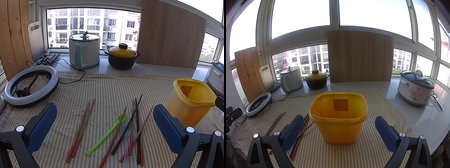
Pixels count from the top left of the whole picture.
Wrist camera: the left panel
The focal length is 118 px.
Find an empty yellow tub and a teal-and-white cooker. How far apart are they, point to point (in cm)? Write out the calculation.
Empty yellow tub: at (190, 101), depth: about 20.9 cm
Teal-and-white cooker: at (84, 52), depth: about 54.5 cm
Difference across the image: about 32.9 cm
Depth difference = 54.5 - 20.9 = 33.6 cm
Straight-line distance = sqrt(difference across the image^2 + depth difference^2) = sqrt(32.9^2 + 33.6^2) = 47.0 cm
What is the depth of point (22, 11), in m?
0.435
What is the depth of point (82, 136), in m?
0.277
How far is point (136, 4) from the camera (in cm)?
58.7
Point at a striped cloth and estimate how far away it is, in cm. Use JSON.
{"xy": [103, 88], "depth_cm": 47.1}
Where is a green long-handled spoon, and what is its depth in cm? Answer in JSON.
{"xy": [104, 135], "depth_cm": 28.3}
